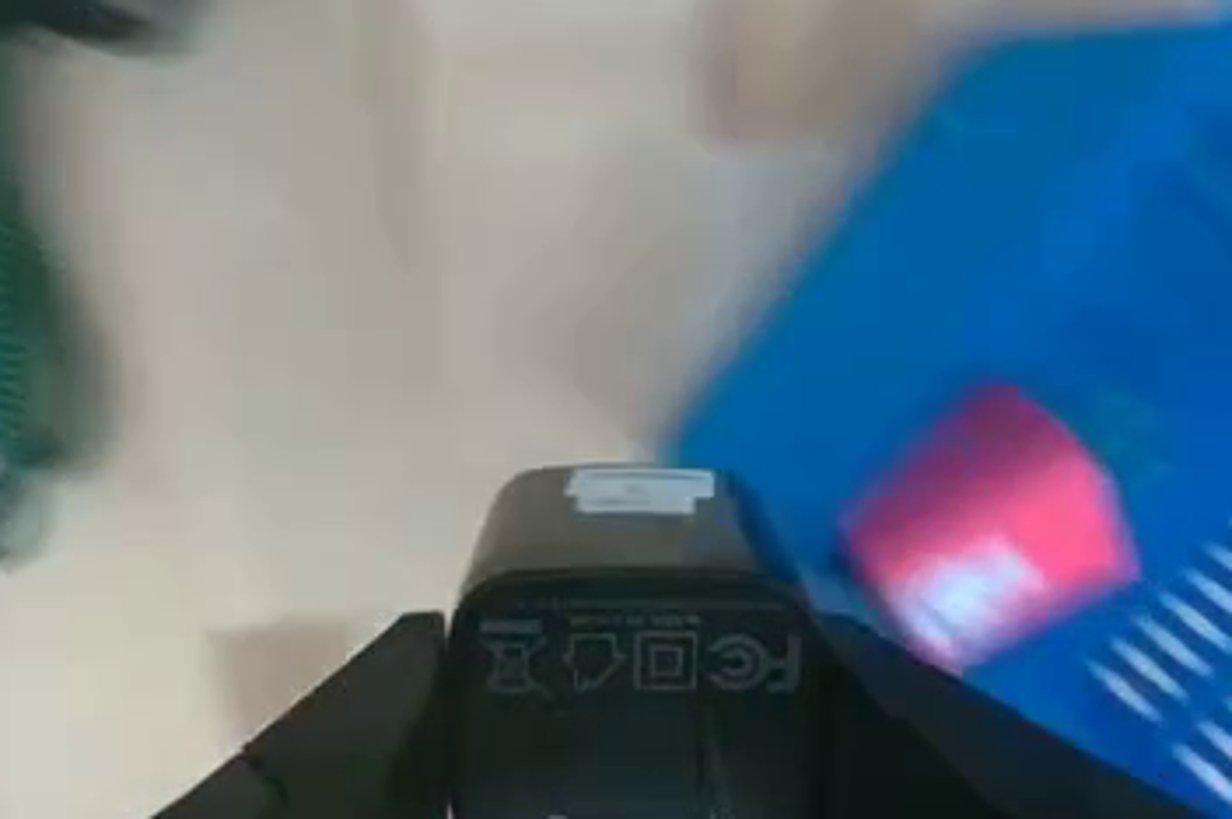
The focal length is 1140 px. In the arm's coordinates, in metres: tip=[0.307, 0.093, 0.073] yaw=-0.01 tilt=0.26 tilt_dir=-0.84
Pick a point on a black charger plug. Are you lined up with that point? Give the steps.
Black charger plug: at (628, 614)
Going straight down, the gripper lands at: (627, 658)
Gap right in the picture: about -0.005 m
Gap up in the picture: about 0.017 m
Picture right, in the arm's axes = (cos(yaw), sin(yaw)) = (cos(-0.01), sin(-0.01)) = (1.000, -0.010)
Picture up, in the arm's axes = (-sin(yaw), cos(yaw)) = (0.010, 1.000)
Move = gap right * picture right + gap up * picture up = -0.005 * (1.000, -0.010) + 0.017 * (0.010, 1.000) = (-0.005, 0.017) m
Target = tip + move = (0.307, 0.093) + (-0.005, 0.017) = (0.302, 0.110) m
Length of the move = sqrt((-0.005)^2 + 0.017^2) = 0.018 m
Lined up (within 0.02 m)? 0.018 < 0.02, so yes
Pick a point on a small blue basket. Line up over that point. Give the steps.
Small blue basket: at (1216, 383)
Going straight down, the gripper lands at: (627, 658)
Gap right in the picture: about 0.142 m
Gap up in the picture: about -0.029 m, ignoring height (the point only appears above the landing spot because of the viewpoint)
Picture right, in the arm's axes = (cos(yaw), sin(yaw)) = (cos(-0.01), sin(-0.01)) = (1.000, -0.010)
Picture up, in the arm's axes = (-sin(yaw), cos(yaw)) = (0.010, 1.000)
Move = gap right * picture right + gap up * picture up = 0.142 * (1.000, -0.010) + (-0.029) * (0.010, 1.000) = (0.142, -0.030) m
Target = tip + move = (0.307, 0.093) + (0.142, -0.030) = (0.449, 0.063) m
Length of the move = sqrt(0.142^2 + (-0.030)^2) = 0.145 m
Lined up already (within 0.02 m)? 0.145 >= 0.02, so no
